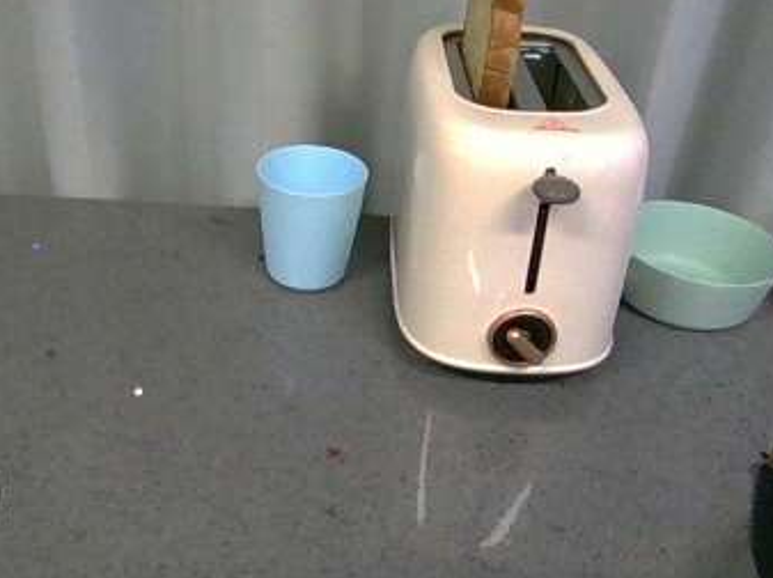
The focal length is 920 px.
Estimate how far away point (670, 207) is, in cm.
72.6
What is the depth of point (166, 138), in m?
0.758
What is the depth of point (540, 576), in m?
0.444
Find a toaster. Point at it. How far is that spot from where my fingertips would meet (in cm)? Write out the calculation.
Where the fingertips would meet: at (368, 474), depth ~ 10.2 cm
Toaster: at (521, 193), depth ~ 49.8 cm
Ahead = object depth - fingertip depth = 49.8 - 10.2 = 39.6 cm
Right of the fingertips ~ 11.8 cm
Down from the fingertips ~ -6.9 cm
Distance = sqrt(ahead**2 + right**2 + down**2) = sqrt(39.6**2 + 11.8**2 + (-6.9)**2) = 41.9 cm
